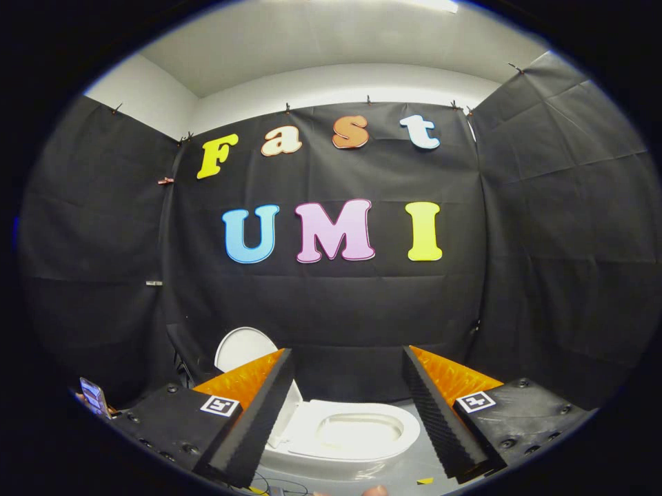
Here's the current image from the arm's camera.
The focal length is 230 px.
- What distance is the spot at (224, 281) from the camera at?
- Roughly 105.0 cm.
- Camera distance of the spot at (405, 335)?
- Somewhere near 89.1 cm.
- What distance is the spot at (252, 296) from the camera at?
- It's 102.0 cm away.
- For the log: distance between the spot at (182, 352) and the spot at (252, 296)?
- Around 69.5 cm, point to point.
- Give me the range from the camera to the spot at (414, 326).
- It's 89.0 cm away.
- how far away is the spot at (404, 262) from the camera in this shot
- 92.6 cm, roughly.
